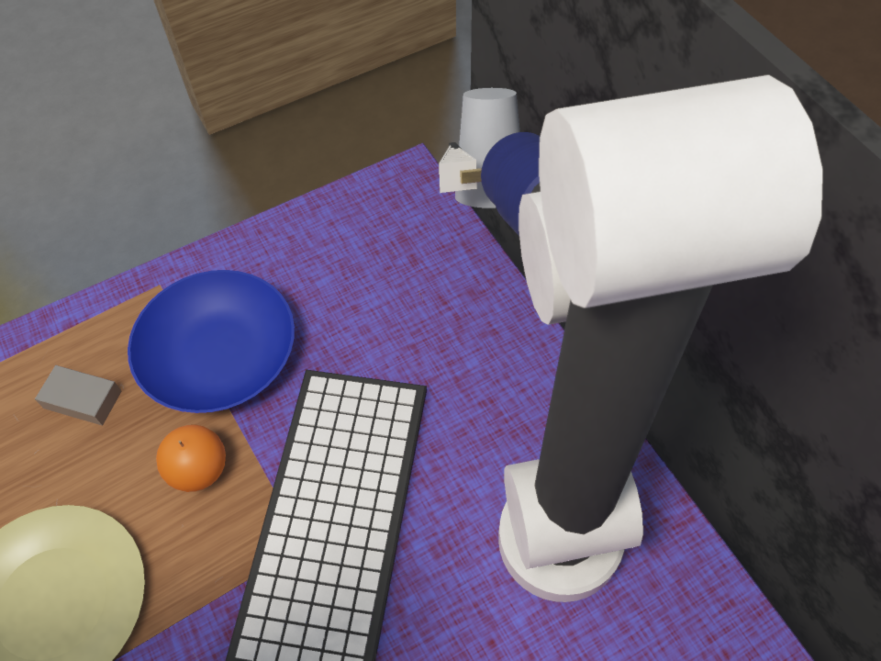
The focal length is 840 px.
How much distance separates the camera from the bowl at <210, 341>? Report lengths in metres. Answer in a sentence.
Answer: The image puts the bowl at <210, 341> at a depth of 0.922 m.
Which sits in front relative to the camera, the spot at <332, 214> or the box at <78, 395>? Answer in a sentence.
Answer: For the spot at <332, 214> versus the box at <78, 395>, closer to the camera is the box at <78, 395>.
How far off is the keyboard at <331, 523> from whoever took this picture? Report lengths in metres. Answer in a sentence.
Answer: As far as I can tell, the keyboard at <331, 523> is 0.804 m from the camera.
am i right that the spot at <518, 184> is further from camera than the spot at <527, 450>
(yes/no)
Answer: no
What's the straight distance from the keyboard at <331, 523> over to the bowl at <210, 341>? Report lengths in metres. Answer in a sentence.
Answer: The direct distance between the keyboard at <331, 523> and the bowl at <210, 341> works out to 0.256 m.
What is the true 3D distance from the box at <78, 395> to the spot at <332, 214>? Report lengths in metres. Answer in a sentence.
Answer: The distance of the box at <78, 395> from the spot at <332, 214> is about 0.351 m.
